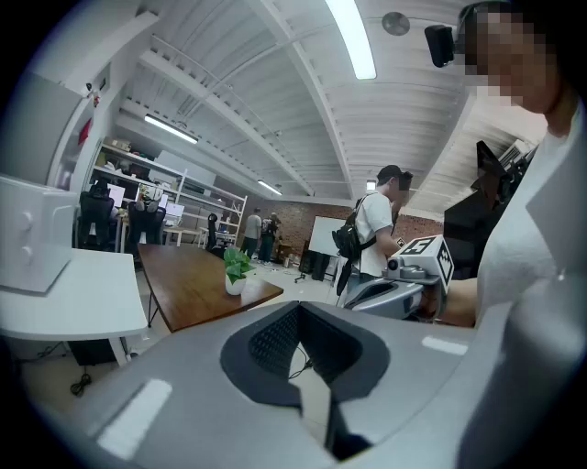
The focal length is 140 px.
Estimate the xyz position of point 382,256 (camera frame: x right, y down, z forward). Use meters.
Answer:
(0.538, 0.141, 0.783)

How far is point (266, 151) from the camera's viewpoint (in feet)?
8.629

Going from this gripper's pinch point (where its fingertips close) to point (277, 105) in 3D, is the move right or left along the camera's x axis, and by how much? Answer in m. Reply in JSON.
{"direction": "left", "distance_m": 0.292}

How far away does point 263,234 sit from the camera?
161.34 inches

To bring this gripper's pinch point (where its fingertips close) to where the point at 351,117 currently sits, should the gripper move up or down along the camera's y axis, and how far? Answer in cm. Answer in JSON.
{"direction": "up", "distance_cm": 171.4}

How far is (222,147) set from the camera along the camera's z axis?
2958mm

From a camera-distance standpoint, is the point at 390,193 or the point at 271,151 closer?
the point at 390,193

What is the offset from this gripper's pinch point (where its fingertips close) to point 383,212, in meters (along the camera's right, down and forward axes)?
(0.491, -0.171, 0.607)

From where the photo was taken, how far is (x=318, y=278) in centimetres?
375.2

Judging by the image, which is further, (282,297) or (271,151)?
(271,151)

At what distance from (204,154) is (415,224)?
626.7cm

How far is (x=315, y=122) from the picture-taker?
183.9 centimetres

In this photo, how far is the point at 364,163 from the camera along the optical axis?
2568 millimetres

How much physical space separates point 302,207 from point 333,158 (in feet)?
7.898

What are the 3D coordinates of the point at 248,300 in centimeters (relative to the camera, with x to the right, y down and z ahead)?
(-21.2, 29.5, 55.5)

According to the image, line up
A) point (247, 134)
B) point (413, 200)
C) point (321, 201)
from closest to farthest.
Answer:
point (247, 134), point (413, 200), point (321, 201)

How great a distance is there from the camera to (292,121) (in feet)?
6.292

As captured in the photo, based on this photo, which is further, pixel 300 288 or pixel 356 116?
pixel 300 288

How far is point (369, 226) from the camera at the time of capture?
79.4cm

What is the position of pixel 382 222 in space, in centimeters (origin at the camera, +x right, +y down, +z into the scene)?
(48.1, -6.4, 70.4)

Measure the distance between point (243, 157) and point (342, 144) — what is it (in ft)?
8.586

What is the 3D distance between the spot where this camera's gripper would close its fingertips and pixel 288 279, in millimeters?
3306

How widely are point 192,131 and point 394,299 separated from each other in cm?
412.6

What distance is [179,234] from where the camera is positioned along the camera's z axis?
1.888m

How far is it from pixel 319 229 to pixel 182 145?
13.243ft

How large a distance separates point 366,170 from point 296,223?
9.425 feet

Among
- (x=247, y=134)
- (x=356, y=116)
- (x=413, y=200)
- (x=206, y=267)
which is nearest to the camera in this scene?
(x=206, y=267)
